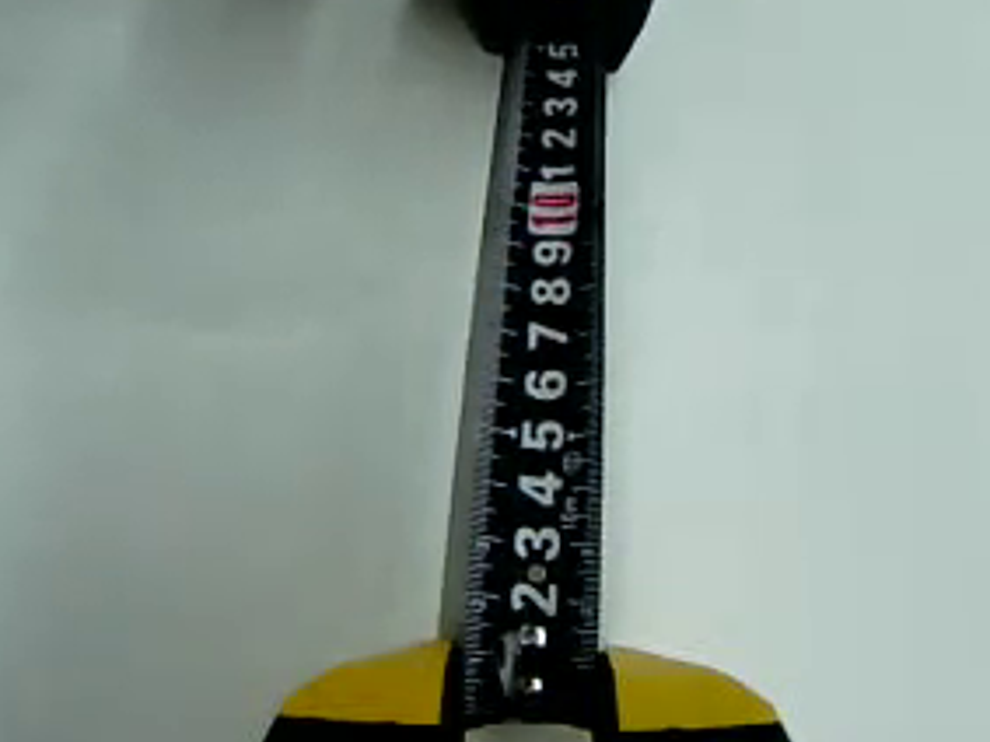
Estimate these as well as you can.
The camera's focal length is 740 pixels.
### 1.9 inches of clearance, enough for the tape measure at (540, 379)? (Y/N)
Y

